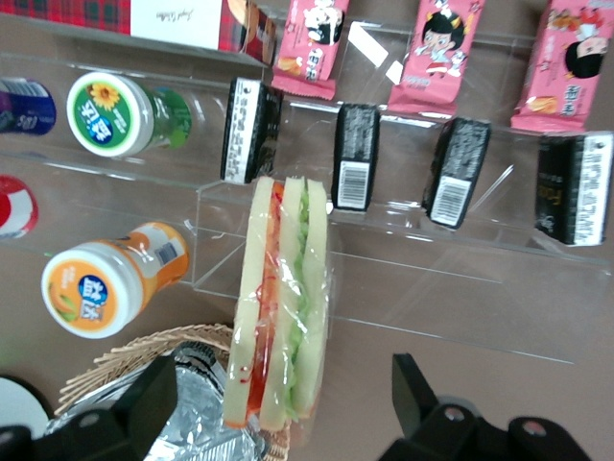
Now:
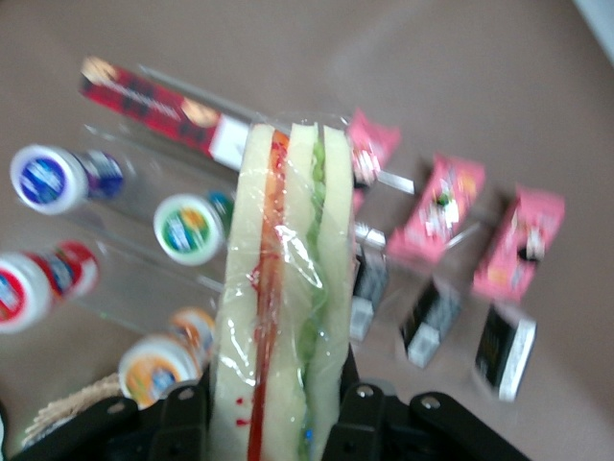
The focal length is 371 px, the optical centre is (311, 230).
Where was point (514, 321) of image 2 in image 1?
[577, 135]
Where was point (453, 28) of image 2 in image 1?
out of view
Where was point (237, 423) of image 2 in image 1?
moved
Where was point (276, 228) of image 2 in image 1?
moved
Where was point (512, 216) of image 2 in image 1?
[548, 18]
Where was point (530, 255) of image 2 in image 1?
[585, 61]
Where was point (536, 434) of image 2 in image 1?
out of view
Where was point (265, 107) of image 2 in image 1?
out of view
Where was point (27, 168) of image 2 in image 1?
out of view
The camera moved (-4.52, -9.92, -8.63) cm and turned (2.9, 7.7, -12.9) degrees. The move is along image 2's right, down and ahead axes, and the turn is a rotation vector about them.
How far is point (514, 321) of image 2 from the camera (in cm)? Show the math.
Match in image 1: (577, 135)
Lens distortion: small
Corrected for the turn = (577, 135) rotated by (-2.9, -7.7, 12.9) degrees = (517, 212)
Parallax in y = 212 − 321 = -109 px
Pixels from centre = 212 − 230 = -18 px
Depth = (focal length × move down − pixels from centre × move ahead) / parallax = (371 × (-9.92) − (-18) × (-8.63)) / (-109) = (-3680.32 − 155.34) / (-109) = -3835.66 / (-109) = 35.2 cm
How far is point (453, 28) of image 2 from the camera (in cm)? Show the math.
Match in image 1: out of view, so can't triangulate
Depth ≈ 43.6 cm
